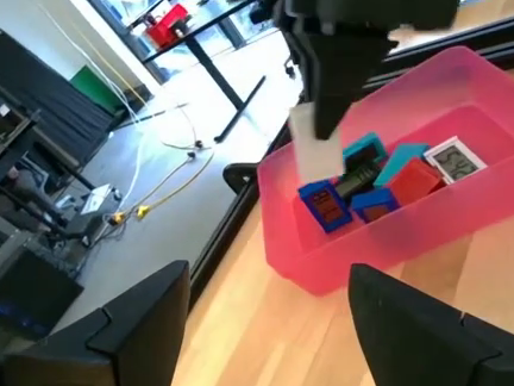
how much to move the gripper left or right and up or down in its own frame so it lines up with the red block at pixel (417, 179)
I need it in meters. Move the gripper 0.168 m to the right and 0.043 m down.
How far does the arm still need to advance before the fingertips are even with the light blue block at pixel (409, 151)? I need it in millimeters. That'd be 308 mm.
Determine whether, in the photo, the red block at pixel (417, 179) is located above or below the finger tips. The red block at pixel (417, 179) appears above the finger tips in the photo.
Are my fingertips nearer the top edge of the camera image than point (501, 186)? No.
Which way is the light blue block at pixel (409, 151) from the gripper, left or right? Pretty sure it's right.
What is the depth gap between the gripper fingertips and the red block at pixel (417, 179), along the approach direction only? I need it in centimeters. Roughly 26.5 cm ahead of the tips.
